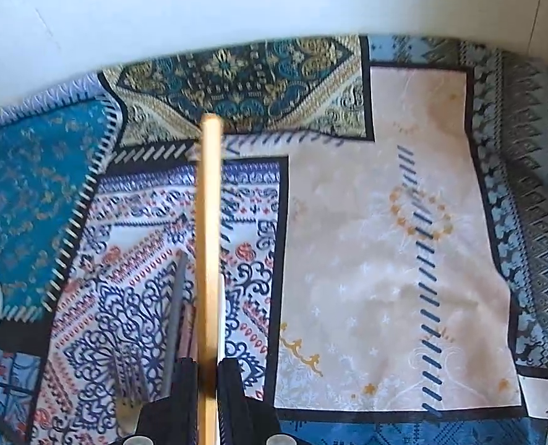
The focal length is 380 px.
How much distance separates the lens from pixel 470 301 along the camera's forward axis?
23.0cm

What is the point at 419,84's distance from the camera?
30.5cm

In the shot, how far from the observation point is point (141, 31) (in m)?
0.301

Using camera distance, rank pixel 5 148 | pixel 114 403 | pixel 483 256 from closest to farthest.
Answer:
pixel 114 403, pixel 483 256, pixel 5 148

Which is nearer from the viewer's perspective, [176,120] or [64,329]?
[64,329]

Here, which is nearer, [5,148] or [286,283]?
[286,283]

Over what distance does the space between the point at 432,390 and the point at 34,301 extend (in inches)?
12.03

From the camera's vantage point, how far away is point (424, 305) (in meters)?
0.236

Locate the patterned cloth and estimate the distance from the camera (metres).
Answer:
(397, 252), 0.256 metres

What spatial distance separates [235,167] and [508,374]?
0.257 m

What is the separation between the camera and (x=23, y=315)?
25.7 centimetres

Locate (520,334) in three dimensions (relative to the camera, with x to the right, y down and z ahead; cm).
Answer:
(17.1, 6.6, 21.2)

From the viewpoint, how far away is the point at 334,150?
1.011 ft

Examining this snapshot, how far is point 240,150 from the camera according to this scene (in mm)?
316

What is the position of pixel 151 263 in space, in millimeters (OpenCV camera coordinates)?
(-90, 30, 270)

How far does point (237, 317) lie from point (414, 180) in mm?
175

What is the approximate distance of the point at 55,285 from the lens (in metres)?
0.270

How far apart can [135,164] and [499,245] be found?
0.315 metres
